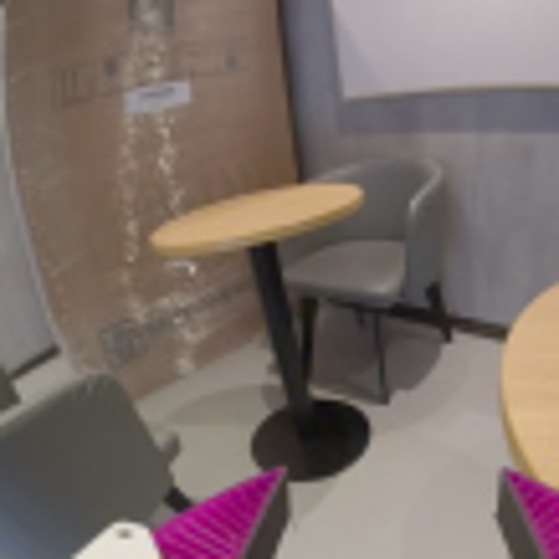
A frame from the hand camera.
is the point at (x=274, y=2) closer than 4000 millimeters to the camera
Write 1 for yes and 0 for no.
1
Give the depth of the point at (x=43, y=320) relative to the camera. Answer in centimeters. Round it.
It's about 268 centimeters away.
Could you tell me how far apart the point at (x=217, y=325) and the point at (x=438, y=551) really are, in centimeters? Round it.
Somewhere around 139 centimeters.
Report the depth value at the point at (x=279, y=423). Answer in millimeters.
Its depth is about 1537 millimeters.
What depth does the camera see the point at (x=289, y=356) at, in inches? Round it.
I'd say 51 inches.
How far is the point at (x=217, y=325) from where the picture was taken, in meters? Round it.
Depth: 2.05 meters.
